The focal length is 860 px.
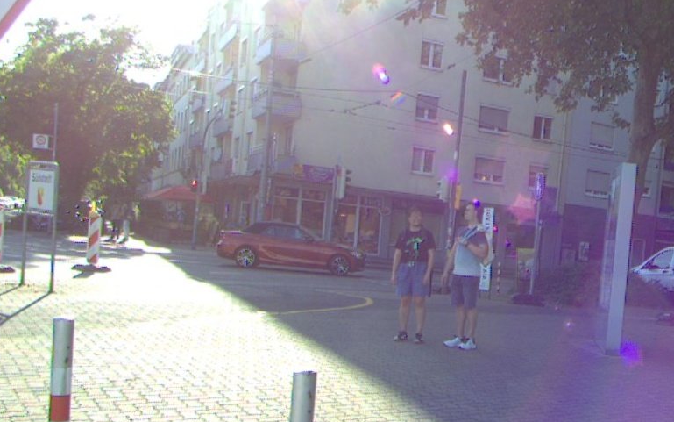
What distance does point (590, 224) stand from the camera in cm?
5028

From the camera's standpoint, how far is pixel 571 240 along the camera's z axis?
1956 inches

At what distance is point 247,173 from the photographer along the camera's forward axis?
155 ft

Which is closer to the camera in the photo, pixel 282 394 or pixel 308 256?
pixel 282 394

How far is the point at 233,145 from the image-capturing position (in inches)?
2143

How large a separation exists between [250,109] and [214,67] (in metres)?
16.0

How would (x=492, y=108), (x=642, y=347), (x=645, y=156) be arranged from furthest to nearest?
1. (x=492, y=108)
2. (x=645, y=156)
3. (x=642, y=347)

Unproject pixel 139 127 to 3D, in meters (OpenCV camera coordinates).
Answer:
(-8.79, -3.63, 44.08)

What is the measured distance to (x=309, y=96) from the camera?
149ft

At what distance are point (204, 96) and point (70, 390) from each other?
6560 cm

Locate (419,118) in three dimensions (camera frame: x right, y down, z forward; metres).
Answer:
(4.48, -4.74, 47.15)

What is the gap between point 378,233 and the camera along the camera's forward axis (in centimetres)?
4629

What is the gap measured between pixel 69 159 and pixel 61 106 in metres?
2.47

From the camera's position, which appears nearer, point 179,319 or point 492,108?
point 179,319

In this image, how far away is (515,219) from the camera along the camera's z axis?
48.6 m

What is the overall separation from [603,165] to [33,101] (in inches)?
1179

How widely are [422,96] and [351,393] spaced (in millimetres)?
40485

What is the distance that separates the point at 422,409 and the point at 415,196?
4007 centimetres

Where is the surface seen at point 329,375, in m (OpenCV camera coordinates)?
(-0.06, 1.48, 8.24)

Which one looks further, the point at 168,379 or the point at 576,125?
the point at 576,125

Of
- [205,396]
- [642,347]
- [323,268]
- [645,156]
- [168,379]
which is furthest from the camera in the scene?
[323,268]

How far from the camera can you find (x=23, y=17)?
8.19 metres

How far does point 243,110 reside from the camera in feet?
169
